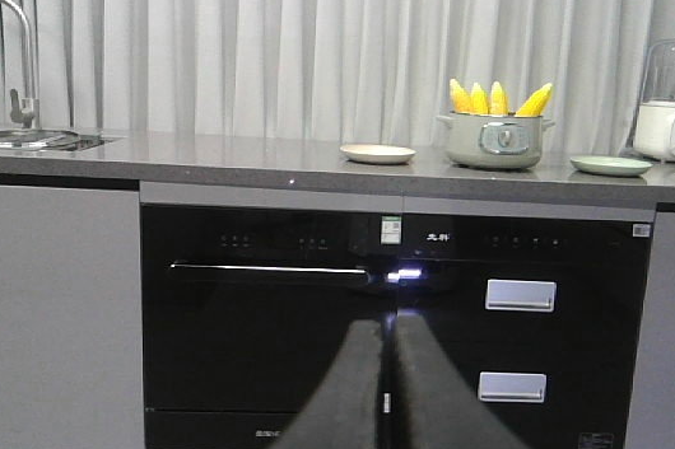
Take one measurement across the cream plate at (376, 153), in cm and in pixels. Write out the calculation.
Real span ≈ 18.7 cm
Edges: (343, 153), (414, 153)
Span in pixels = 414 − 343 = 71 px
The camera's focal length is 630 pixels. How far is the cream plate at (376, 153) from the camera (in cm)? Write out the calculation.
Distance from the camera = focal length × real span / span in pixels = 630 × 18.7 / 71 = 165.9 cm
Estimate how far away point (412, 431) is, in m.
0.086
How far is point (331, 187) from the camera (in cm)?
140.9
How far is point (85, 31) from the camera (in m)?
1.910
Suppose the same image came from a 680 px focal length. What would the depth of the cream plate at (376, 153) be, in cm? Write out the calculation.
Distance from the camera = focal length × real span / span in pixels = 680 × 18.7 / 71 = 179.1 cm
